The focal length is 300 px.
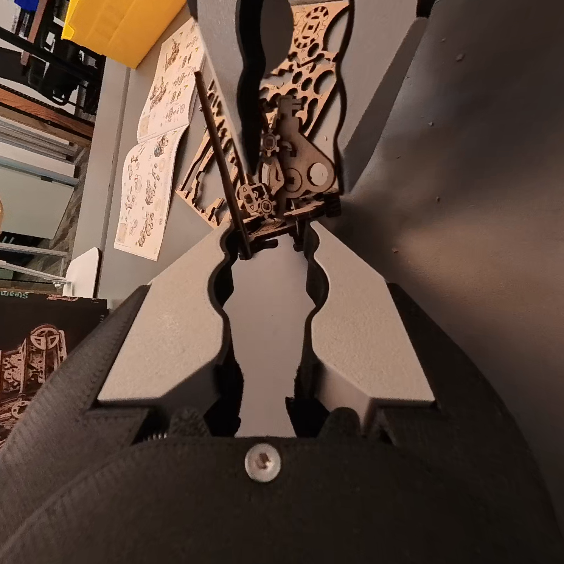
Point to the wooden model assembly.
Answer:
(283, 190)

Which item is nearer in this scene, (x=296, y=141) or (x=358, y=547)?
(x=358, y=547)

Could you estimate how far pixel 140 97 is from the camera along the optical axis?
0.43 m

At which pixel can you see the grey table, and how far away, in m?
(499, 201), 0.122 m

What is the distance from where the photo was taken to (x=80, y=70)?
151.8cm

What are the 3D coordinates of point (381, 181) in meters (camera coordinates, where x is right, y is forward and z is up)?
(0.052, 0.157, 0.054)

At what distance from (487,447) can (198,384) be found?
5.8cm

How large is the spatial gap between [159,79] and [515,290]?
1.521ft

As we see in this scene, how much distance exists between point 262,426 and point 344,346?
0.14 meters

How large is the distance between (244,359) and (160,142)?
27.5 cm

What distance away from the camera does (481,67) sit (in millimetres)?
130

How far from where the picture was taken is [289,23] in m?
0.13

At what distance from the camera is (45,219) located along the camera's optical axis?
3.79 m

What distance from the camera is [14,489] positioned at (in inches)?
2.10

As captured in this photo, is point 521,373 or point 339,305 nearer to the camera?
point 339,305

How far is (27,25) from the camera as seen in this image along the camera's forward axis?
1690 millimetres

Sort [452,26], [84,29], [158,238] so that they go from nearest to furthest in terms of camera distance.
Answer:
[452,26] → [158,238] → [84,29]

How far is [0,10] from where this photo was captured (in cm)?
353.2

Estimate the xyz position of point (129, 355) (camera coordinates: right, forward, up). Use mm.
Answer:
(-36, 74, -17)

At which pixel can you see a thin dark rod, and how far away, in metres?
[220, 162], 0.119 metres
